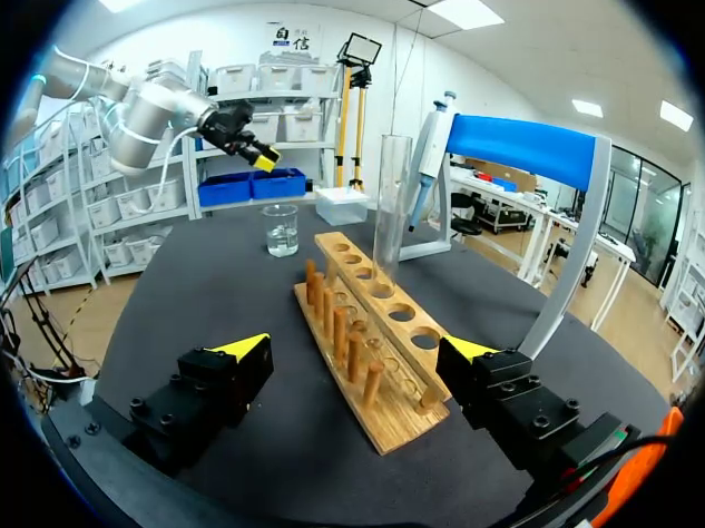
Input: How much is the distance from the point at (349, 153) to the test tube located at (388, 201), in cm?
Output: 238.2
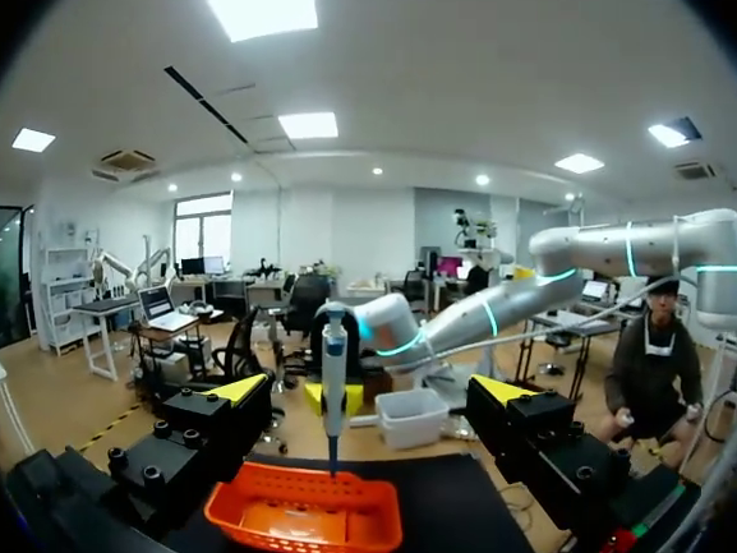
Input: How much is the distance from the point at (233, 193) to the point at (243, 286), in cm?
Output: 196.0
